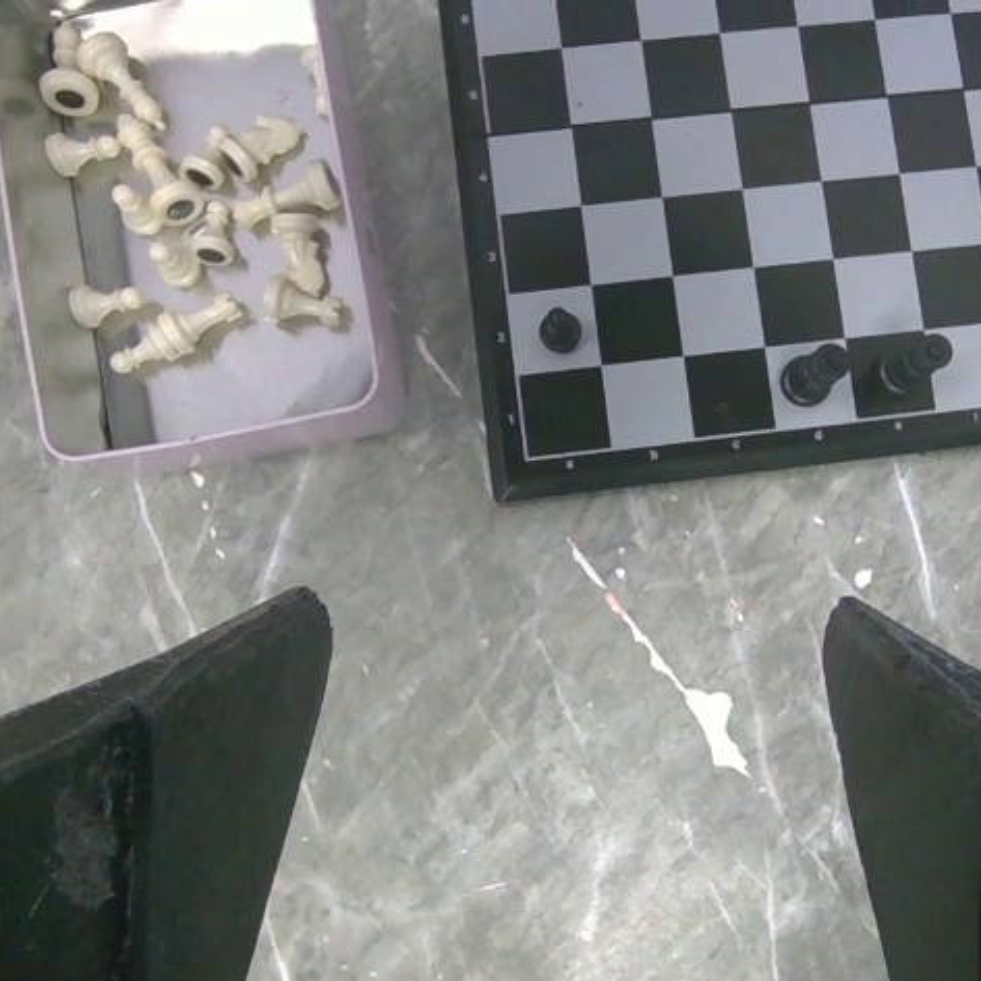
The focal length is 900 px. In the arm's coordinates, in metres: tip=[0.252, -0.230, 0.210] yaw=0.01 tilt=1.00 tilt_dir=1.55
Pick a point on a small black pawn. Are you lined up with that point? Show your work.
Small black pawn: at (816, 372)
Where the gripper would land if it went straight down: (568, 607)
Gap right in the image ≈ 0.087 m
Gap up in the image ≈ 0.084 m
Image right, in the arm's axes = (cos(yaw), sin(yaw)) = (cos(0.01), sin(0.01)) = (1.000, 0.010)
Image up, in the arm's axes = (-sin(yaw), cos(yaw)) = (-0.010, 1.000)
Move = gap right · image right + gap up · image up = 0.087 · (1.000, 0.010) + 0.084 · (-0.010, 1.000) = (0.086, 0.085) m
Target = tip + move = (0.252, -0.230) + (0.086, 0.085) = (0.338, -0.145) m
Distance to move = √(0.086² + 0.085²) = 0.121 m
Lined up (within 0.02 m)? 0.121 ≥ 0.02, so no
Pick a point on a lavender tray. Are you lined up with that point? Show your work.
Lavender tray: at (278, 388)
Where the gripper would land if it went straight down: (568, 607)
Gap right in the image ≈ -0.115 m
Gap up in the image ≈ 0.084 m
Image right, in the arm's axes = (cos(yaw), sin(yaw)) = (cos(0.01), sin(0.01)) = (1.000, 0.010)
Image up, in the arm's axes = (-sin(yaw), cos(yaw)) = (-0.010, 1.000)
Move = gap right · image right + gap up · image up = -0.115 · (1.000, 0.010) + 0.084 · (-0.010, 1.000) = (-0.116, 0.083) m
Target = tip + move = (0.252, -0.230) + (-0.116, 0.083) = (0.136, -0.147) m
Distance to move = √((-0.116)² + 0.083²) = 0.143 m
Lined up (within 0.02 m)? 0.143 ≥ 0.02, so no
